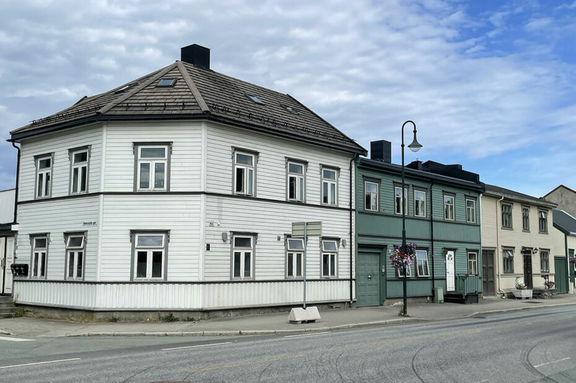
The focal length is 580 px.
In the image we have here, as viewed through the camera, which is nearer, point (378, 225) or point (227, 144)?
point (227, 144)

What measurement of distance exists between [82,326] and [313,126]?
13.1 metres

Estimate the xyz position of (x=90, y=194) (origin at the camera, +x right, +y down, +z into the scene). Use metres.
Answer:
(-7.15, 0.10, 20.86)

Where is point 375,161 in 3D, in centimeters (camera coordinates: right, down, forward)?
(430, -147, 2833)

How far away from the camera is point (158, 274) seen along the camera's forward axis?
794 inches

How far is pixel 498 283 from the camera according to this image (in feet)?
121

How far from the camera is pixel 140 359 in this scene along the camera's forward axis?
37.8 ft

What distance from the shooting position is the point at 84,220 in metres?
21.0

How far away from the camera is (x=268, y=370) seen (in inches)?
401

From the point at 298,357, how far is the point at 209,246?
30.5 feet

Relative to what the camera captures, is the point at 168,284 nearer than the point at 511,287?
Yes

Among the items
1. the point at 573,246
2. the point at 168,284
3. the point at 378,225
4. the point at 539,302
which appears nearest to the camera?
the point at 168,284

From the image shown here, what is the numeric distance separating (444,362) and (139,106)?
1433 cm

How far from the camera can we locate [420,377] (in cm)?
987

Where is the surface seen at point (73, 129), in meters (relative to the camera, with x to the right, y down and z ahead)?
(-8.17, -2.35, 21.98)

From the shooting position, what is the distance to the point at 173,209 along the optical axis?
20.4 m

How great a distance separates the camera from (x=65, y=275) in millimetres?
21375

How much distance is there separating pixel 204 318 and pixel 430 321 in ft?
28.0

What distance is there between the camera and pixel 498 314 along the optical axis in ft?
85.8

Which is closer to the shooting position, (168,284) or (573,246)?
(168,284)

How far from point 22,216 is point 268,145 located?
1050 cm

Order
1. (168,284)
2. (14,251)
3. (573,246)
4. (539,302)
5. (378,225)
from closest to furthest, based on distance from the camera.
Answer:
(168,284) → (14,251) → (378,225) → (539,302) → (573,246)

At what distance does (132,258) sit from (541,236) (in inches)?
1294
